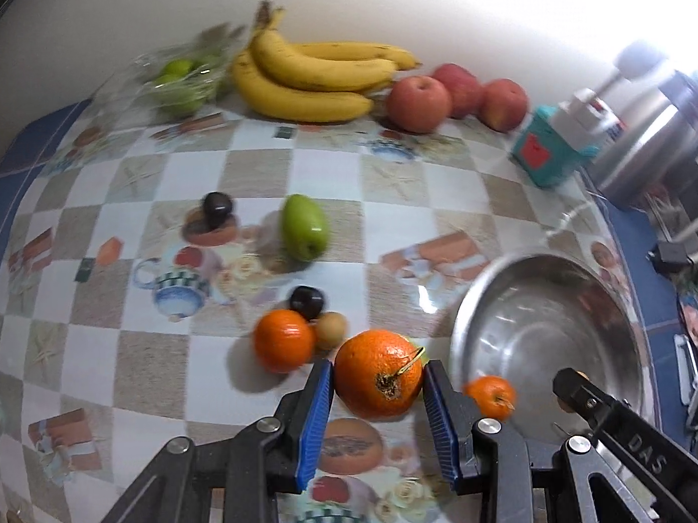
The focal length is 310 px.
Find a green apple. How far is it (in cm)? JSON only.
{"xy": [303, 221], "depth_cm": 21.0}
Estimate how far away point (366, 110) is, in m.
0.302
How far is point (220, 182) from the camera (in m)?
0.247
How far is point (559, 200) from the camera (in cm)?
34.2
